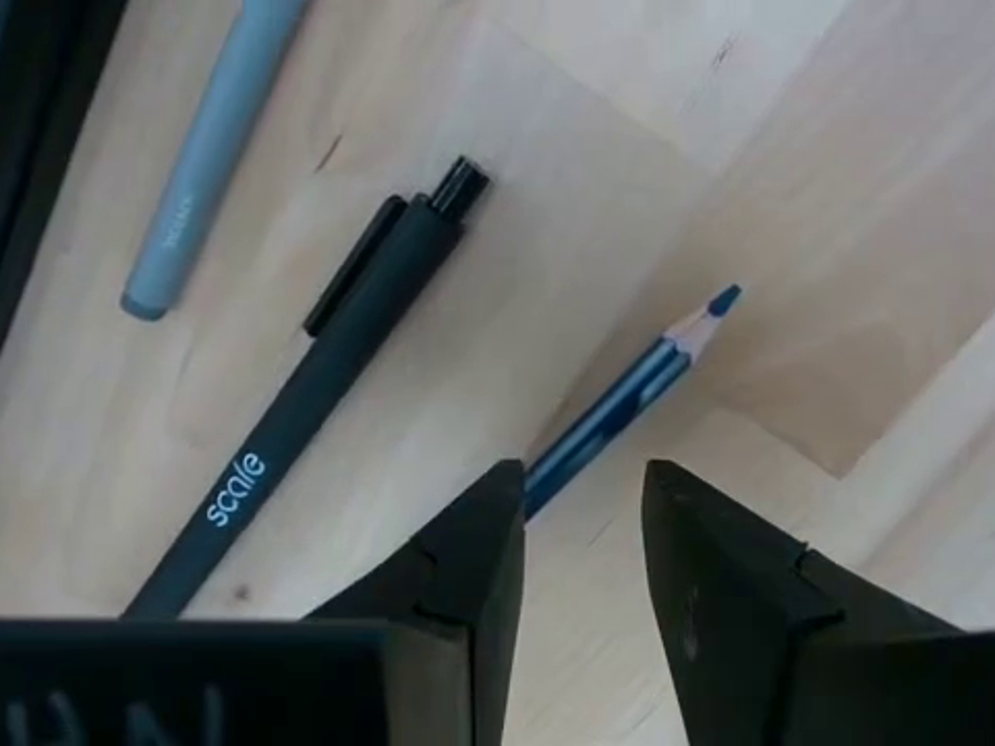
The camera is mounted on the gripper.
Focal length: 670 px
**Question:** To push the grey pen at (233, 121) toward the black pen at (411, 235), which side of the grey pen at (233, 121) does my hand go on, right or left, from the camera's view?
**Answer:** left

**Question:** After mirroring the image horizontally, which of the two has the smaller x coordinate, the black pen at (411, 235) or the grey pen at (233, 121)?
**Answer:** the black pen

**Question:** If you scatter-plot the objects' pixel coordinates on matplotlib's default y-up axes without inverting them, which of the grey pen at (233, 121) or the black pen at (411, 235) is plotted lower?
**Answer:** the grey pen

